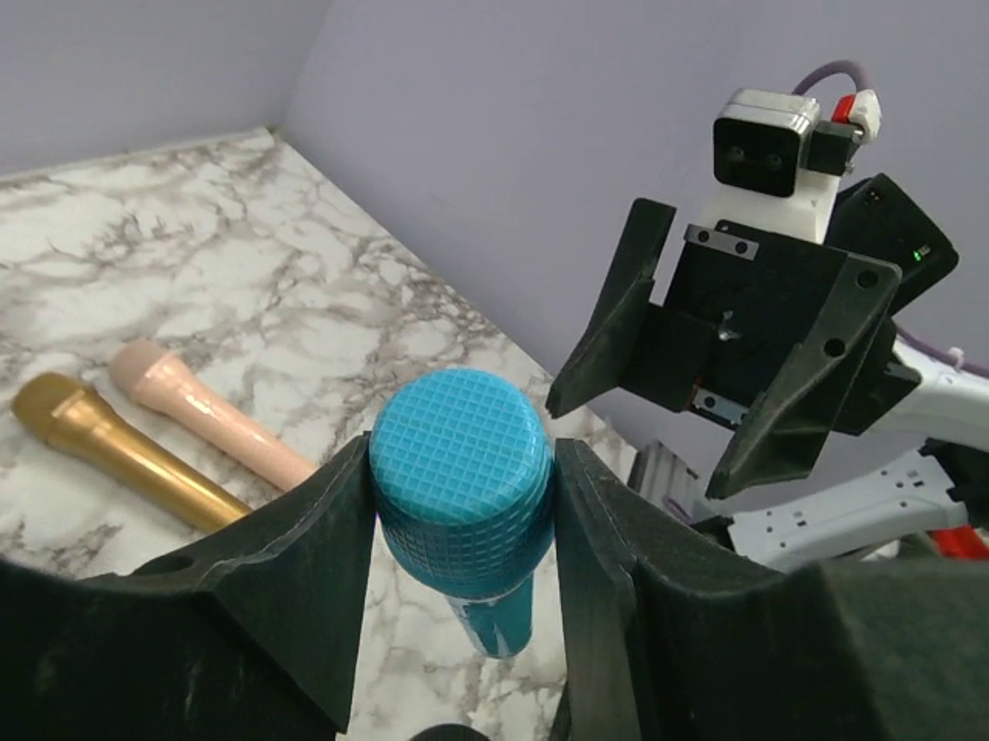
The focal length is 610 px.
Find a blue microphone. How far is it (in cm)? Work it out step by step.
Pixel: (461, 451)
Edge pixels: (379, 513), (550, 513)
Size in pixels = 550 - 379 = 171 px
Actual size ≈ 3.5 cm
Depth = focal length × actual size / size in pixels = 610 × 3.5 / 171 = 12.5 cm
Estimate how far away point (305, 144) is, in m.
0.896
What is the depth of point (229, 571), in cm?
6.8
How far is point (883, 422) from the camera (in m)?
0.417
